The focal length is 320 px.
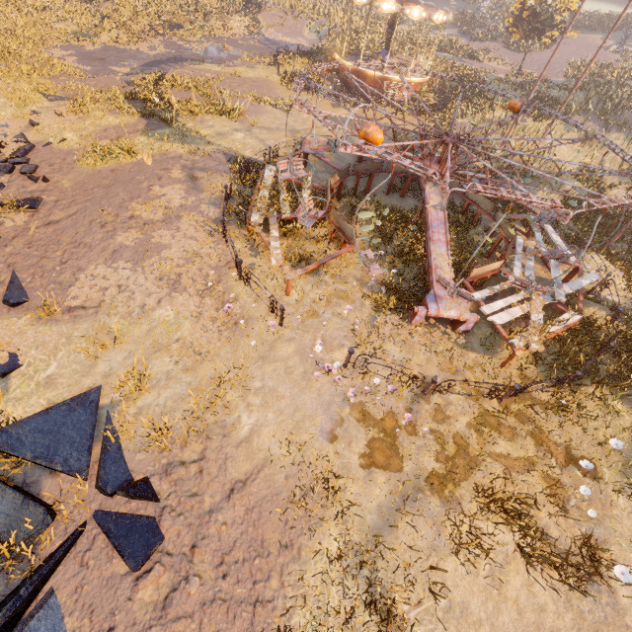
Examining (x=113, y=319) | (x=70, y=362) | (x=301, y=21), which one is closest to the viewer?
(x=70, y=362)

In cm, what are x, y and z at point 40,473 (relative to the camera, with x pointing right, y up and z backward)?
(-496, -284, -570)

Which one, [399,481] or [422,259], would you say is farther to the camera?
[422,259]

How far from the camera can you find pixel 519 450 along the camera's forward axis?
7.05 meters

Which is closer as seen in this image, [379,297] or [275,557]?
[275,557]

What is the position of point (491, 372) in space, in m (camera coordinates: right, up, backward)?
(4.68, -1.51, -8.43)

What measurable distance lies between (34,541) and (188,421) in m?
2.79

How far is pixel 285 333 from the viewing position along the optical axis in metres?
8.03

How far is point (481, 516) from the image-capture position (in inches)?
227

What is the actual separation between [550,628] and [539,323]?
648cm

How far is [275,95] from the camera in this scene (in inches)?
811

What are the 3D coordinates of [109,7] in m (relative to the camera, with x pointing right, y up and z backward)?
(-16.79, 25.04, -25.64)

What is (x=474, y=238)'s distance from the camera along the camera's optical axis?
1317 centimetres

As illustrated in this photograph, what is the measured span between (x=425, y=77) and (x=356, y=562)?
3093 centimetres

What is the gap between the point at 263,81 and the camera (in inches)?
862

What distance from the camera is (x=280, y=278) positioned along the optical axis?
9414 millimetres

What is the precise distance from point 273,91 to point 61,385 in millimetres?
21905

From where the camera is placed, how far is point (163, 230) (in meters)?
9.94

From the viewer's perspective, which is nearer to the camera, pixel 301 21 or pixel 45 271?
pixel 45 271

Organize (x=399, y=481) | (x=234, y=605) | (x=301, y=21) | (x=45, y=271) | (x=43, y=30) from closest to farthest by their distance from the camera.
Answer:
(x=234, y=605), (x=399, y=481), (x=45, y=271), (x=43, y=30), (x=301, y=21)

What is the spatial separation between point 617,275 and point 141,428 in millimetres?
17256

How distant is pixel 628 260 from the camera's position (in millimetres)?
14094

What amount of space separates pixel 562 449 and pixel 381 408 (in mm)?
4230
